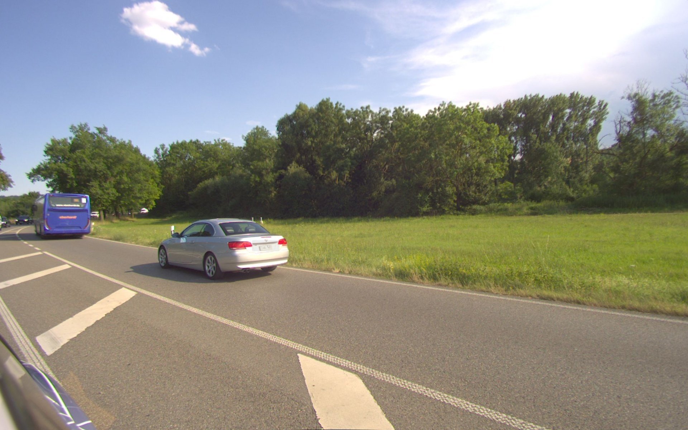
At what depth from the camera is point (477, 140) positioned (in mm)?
40076

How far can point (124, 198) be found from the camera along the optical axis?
62710 millimetres

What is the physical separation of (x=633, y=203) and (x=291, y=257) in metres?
38.0

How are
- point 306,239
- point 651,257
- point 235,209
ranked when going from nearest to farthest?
point 306,239 → point 651,257 → point 235,209

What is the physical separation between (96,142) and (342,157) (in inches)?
1501

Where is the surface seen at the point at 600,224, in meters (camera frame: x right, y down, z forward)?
(16.80, 0.68, 22.98)

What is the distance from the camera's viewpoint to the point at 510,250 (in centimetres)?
1274

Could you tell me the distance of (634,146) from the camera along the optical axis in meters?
33.7

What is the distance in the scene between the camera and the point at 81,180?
2285 inches

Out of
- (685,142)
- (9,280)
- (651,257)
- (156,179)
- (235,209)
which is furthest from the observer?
(156,179)

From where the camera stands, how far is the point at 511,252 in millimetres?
12405

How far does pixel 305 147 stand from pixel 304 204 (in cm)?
998

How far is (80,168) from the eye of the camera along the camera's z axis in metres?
52.3

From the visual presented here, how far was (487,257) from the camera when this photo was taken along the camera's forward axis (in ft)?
38.7

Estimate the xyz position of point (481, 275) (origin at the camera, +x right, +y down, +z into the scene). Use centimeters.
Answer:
(286, 121, 717)

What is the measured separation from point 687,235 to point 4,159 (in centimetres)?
6590

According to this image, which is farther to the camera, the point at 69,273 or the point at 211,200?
the point at 211,200

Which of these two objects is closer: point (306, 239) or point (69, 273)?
point (306, 239)

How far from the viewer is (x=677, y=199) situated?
3207 cm

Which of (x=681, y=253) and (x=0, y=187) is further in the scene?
(x=0, y=187)

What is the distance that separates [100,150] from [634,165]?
229 feet

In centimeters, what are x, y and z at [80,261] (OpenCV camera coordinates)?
(-879, 158, 1216)

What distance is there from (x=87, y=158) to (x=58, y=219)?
1502 inches
